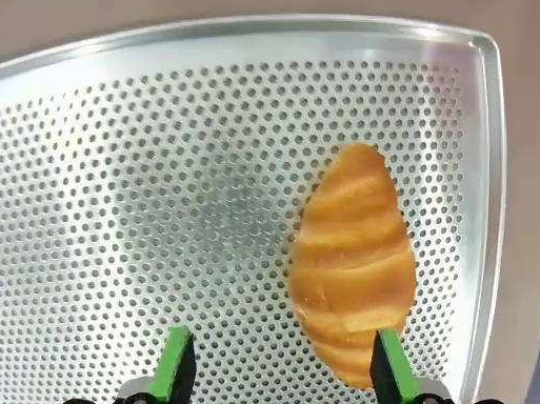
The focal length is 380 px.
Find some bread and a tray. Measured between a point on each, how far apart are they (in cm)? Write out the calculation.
Bread: at (352, 283), depth ≈ 18.4 cm
Tray: at (132, 170), depth ≈ 20.0 cm
Difference across the image ≈ 13.2 cm
Depth difference = 20.0 - 18.4 = 1.6 cm
Straight-line distance = √(difference across the image² + depth difference²) = √(13.2² + 1.6²) = 13.3 cm
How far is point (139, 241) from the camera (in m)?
0.207
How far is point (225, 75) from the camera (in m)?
0.193
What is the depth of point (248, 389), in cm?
24.2
